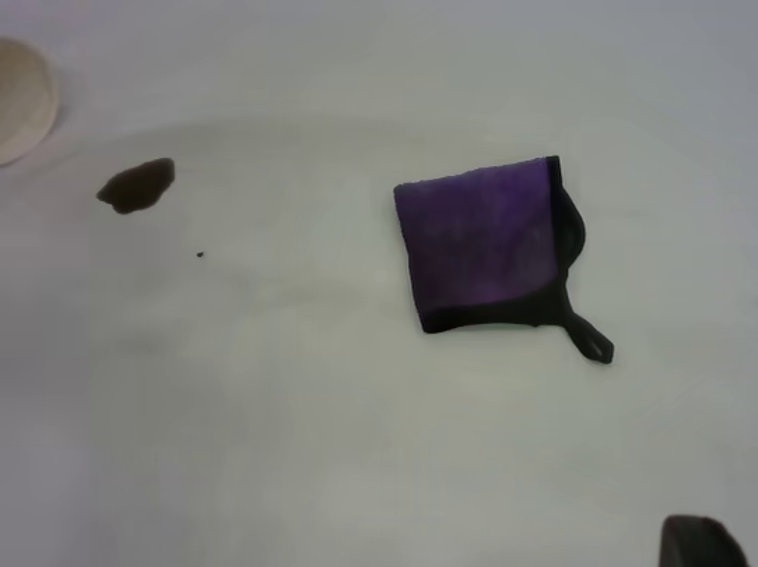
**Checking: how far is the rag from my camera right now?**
0.56 m.

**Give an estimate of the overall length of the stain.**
0.05 m.

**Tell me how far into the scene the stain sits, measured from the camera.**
0.60 m.

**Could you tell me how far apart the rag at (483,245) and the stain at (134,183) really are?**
0.25 m.

